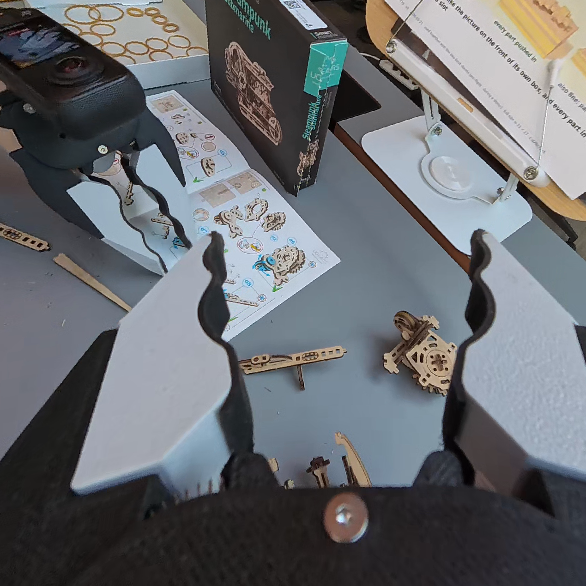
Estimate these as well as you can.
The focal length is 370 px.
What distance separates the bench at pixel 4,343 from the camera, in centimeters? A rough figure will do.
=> About 31 cm
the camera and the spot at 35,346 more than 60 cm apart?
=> No
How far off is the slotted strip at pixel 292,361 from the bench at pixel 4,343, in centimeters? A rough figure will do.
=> About 21 cm
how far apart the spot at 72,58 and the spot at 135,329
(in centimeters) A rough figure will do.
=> About 18 cm
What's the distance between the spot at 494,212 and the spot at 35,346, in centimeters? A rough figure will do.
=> About 49 cm
